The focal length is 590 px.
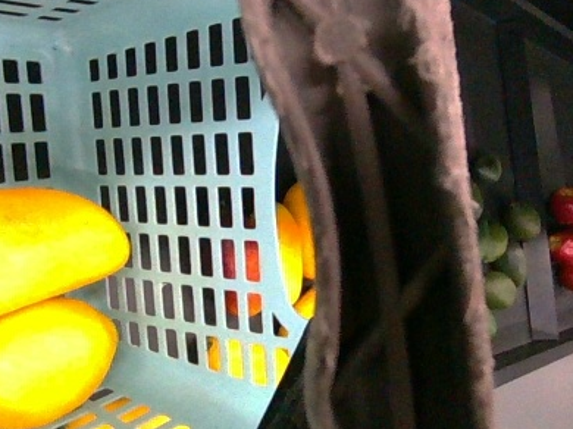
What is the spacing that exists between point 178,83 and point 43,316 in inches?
5.28

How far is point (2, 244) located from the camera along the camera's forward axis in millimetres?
264

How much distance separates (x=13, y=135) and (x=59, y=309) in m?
0.101

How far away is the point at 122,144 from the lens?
0.325m

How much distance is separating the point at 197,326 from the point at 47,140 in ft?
0.451

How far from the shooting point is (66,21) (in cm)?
31.8

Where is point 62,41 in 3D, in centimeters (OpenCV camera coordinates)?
(-12.6, -9.7, 32.8)

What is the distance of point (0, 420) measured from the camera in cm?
27.7

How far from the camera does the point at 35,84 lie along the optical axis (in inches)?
13.02

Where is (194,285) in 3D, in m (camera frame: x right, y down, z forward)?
(-0.048, 0.038, 0.311)

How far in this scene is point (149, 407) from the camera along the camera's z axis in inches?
12.20

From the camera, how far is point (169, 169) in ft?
1.011

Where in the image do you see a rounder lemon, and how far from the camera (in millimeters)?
(28,360), 279 millimeters

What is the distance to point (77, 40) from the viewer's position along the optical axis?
329mm

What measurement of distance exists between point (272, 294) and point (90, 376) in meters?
0.105
